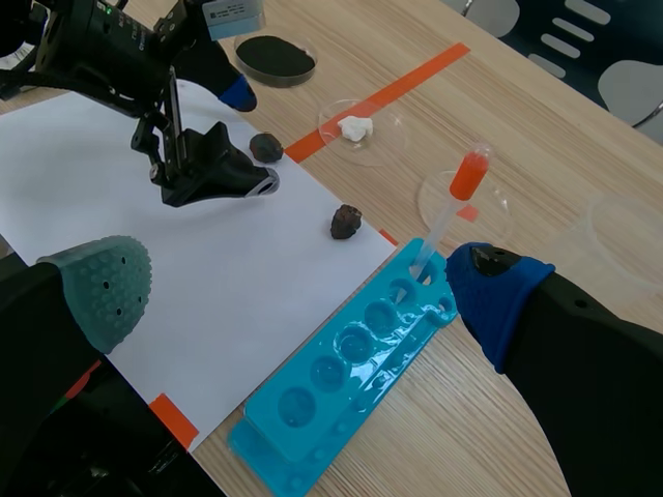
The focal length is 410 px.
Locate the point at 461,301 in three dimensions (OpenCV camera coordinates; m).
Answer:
(0.036, 0.016, 0.118)

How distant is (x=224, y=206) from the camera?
32.8cm

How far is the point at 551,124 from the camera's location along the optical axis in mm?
481

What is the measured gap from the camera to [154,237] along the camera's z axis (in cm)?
30.2

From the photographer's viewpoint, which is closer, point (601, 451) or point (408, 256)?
point (601, 451)

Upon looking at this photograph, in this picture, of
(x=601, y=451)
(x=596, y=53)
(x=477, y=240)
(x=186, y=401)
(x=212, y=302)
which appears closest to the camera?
(x=601, y=451)

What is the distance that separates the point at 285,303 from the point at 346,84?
0.264m

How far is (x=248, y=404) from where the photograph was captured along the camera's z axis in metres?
0.195

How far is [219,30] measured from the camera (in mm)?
255

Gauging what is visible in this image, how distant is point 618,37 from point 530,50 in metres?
0.201

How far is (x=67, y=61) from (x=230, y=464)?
25.0 cm

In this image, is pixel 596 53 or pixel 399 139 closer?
pixel 399 139

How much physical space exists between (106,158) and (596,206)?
470mm

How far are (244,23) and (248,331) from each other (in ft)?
0.668

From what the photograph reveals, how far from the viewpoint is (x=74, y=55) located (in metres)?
0.225

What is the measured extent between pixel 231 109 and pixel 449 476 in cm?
35.2

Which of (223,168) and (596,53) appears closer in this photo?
(223,168)

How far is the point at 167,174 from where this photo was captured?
0.255 m

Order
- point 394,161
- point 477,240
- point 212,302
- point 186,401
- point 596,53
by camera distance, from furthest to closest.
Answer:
point 596,53 → point 394,161 → point 477,240 → point 212,302 → point 186,401

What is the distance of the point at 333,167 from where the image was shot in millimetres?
374

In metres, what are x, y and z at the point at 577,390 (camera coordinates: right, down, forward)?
(0.046, 0.028, 0.077)

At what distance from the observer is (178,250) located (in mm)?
301

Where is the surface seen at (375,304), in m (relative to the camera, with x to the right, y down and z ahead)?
(0.021, 0.033, 0.231)
